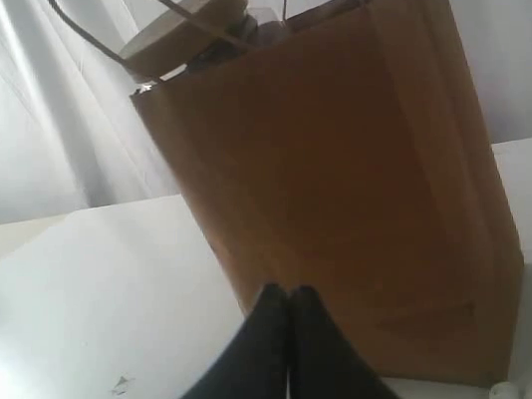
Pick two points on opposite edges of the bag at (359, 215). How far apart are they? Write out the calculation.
True size ≈ 22.5 cm
Edge pixels: (227, 275), (492, 156)
Apparent size = √((492 - 227)² + (275 - 156)²) = 290 px
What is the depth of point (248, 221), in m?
0.34
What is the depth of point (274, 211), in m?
0.33
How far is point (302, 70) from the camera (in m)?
0.27
